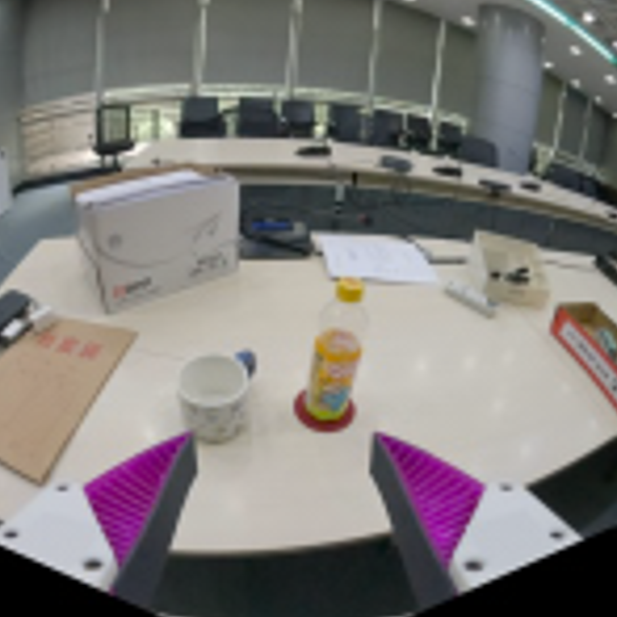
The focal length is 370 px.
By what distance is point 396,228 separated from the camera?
9.285 ft

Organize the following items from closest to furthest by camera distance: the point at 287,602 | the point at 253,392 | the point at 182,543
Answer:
the point at 182,543 → the point at 253,392 → the point at 287,602

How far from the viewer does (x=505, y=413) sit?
542 mm

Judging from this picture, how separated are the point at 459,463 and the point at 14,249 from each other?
3323 millimetres

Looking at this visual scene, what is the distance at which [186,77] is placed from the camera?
4119mm

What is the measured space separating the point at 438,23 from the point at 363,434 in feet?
23.102

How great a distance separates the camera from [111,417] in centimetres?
45.7

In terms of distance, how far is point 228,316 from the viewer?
691mm

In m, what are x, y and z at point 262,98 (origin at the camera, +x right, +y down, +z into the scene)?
(-0.589, -2.841, 4.363)

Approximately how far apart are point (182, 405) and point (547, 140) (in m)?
9.498

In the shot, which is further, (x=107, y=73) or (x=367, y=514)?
(x=107, y=73)

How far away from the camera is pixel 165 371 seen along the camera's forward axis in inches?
21.71

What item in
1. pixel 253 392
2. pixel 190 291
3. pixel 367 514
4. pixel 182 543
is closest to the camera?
pixel 182 543

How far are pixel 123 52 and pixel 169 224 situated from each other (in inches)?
192.24

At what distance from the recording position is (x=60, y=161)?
3.997m

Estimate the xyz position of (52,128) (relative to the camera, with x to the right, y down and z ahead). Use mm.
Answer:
(-3508, -2505, 3667)

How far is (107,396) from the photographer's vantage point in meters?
0.487

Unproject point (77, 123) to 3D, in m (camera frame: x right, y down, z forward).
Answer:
(-3.142, -2.549, 3.818)

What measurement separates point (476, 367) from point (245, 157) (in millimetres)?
1781

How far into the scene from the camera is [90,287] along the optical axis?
2.364 feet

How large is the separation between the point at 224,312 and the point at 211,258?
0.135 metres

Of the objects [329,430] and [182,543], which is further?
[329,430]

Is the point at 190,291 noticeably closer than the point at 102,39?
Yes
